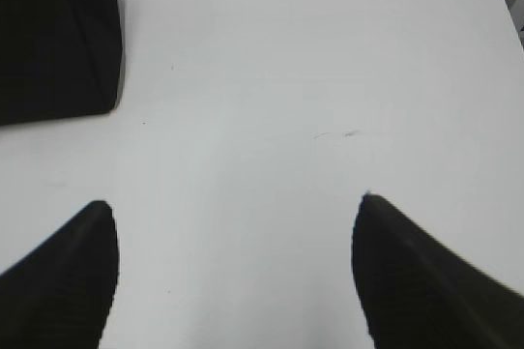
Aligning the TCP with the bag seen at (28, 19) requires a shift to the left.
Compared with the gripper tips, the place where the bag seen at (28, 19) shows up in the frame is higher.
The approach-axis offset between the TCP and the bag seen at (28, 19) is 236mm.
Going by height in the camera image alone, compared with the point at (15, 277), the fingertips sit higher.
